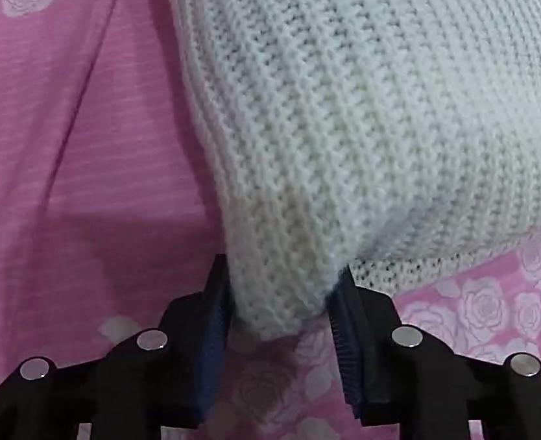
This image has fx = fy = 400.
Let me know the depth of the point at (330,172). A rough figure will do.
10cm.
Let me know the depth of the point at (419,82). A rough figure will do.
10cm.
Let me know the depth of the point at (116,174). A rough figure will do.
14cm.
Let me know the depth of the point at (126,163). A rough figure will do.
14cm.
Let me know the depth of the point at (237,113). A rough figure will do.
11cm.
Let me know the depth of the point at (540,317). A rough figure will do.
14cm.
